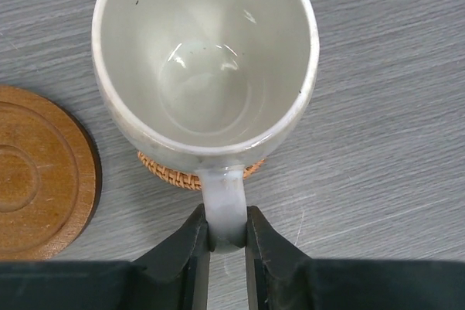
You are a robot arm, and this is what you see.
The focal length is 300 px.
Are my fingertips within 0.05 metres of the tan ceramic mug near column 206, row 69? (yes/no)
no
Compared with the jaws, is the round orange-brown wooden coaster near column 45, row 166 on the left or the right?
left
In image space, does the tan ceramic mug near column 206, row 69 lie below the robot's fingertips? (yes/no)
no
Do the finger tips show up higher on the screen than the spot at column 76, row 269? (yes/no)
yes
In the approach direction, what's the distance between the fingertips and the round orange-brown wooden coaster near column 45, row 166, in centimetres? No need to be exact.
4
